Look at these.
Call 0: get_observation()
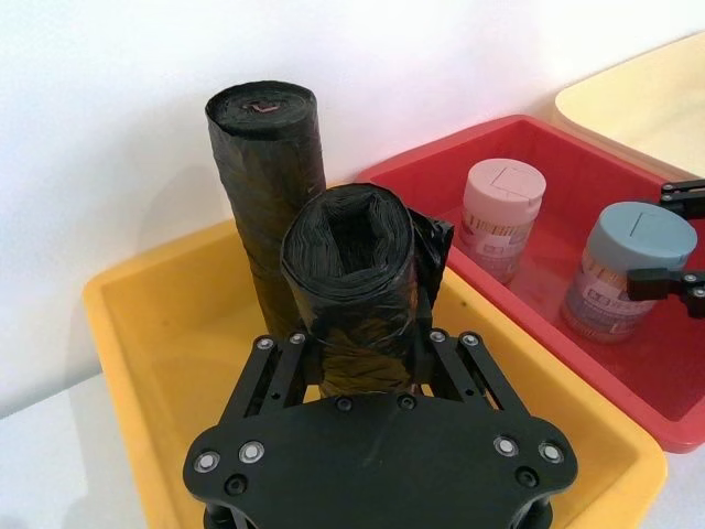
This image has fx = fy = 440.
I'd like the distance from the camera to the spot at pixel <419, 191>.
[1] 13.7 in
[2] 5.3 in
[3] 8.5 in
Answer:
1
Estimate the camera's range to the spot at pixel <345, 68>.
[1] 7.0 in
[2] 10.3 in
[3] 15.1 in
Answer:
2
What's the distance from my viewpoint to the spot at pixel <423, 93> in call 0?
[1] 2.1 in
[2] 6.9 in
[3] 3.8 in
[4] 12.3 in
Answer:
4
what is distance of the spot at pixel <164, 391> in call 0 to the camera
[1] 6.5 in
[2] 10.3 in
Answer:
2
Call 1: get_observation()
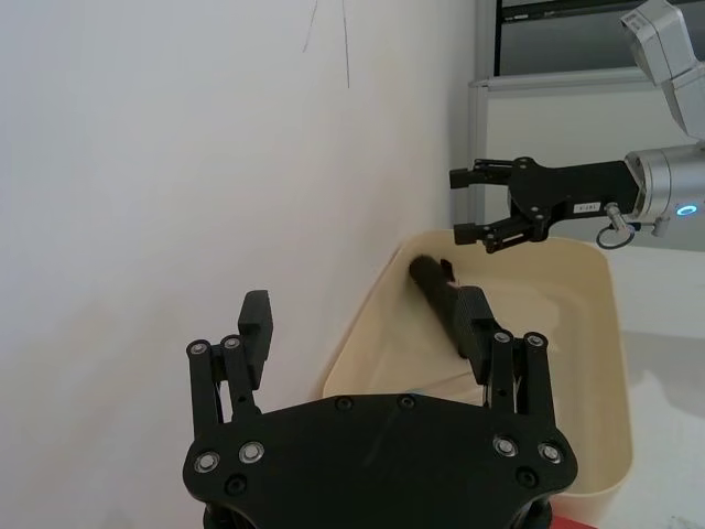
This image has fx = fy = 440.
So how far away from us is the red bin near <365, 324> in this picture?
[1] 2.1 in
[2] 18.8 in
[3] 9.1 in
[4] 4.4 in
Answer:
2
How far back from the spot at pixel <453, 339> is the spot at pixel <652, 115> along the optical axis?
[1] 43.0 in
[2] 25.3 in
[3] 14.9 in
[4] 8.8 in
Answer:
4
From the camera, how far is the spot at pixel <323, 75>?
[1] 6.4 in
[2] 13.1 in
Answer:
2
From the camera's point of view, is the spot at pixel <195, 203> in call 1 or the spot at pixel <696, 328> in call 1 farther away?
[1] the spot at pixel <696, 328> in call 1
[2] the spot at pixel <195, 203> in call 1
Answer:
1
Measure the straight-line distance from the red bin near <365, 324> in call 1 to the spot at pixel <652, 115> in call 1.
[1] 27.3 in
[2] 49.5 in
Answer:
1
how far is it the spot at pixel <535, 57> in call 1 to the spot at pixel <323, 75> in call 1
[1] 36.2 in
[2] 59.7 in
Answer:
1
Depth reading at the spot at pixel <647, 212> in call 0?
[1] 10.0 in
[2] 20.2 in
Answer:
1
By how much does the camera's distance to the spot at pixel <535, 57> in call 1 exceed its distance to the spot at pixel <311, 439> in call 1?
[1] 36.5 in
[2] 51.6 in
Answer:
1
